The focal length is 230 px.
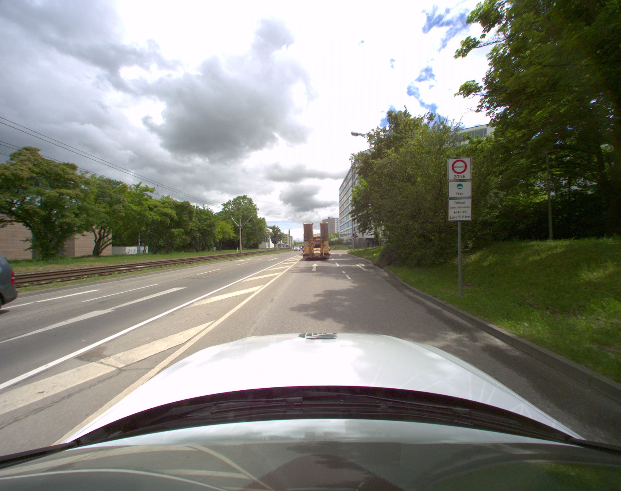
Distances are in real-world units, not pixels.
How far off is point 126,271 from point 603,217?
93.2ft

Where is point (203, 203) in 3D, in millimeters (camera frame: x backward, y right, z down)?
(-62106, -28159, -11060)

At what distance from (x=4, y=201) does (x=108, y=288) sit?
1352 centimetres

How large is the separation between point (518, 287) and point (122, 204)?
29655mm

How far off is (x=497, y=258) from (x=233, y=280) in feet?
33.5

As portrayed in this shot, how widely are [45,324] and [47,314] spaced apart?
1.12 meters

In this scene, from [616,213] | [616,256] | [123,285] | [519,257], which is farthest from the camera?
[616,213]

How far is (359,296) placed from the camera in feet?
22.1

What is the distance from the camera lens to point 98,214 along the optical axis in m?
20.4

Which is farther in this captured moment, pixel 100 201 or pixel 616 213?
pixel 100 201

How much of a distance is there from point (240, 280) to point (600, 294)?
33.5 ft

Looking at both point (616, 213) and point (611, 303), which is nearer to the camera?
point (611, 303)

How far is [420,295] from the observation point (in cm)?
677

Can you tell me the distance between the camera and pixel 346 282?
9.09 meters

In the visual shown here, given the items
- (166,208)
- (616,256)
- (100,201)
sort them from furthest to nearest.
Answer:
(166,208) → (100,201) → (616,256)

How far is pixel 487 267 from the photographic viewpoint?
8.01m

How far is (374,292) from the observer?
7234 millimetres

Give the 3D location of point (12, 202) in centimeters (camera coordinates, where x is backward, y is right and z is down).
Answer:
(-1678, -2091, -301)

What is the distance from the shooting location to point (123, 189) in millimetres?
23623

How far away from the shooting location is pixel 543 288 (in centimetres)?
533

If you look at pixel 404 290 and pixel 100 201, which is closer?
pixel 404 290

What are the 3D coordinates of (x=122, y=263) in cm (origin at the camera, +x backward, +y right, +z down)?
(-2135, -1695, 164)

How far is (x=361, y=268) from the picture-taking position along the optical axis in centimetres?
1391
